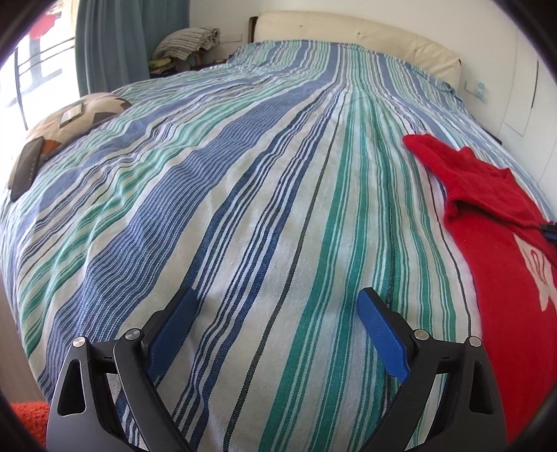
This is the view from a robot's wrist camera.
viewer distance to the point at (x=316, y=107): 31cm.
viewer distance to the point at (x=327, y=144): 21cm.
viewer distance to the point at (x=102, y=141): 24cm.
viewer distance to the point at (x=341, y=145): 21cm.
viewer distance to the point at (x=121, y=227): 12cm.
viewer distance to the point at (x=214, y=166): 17cm.
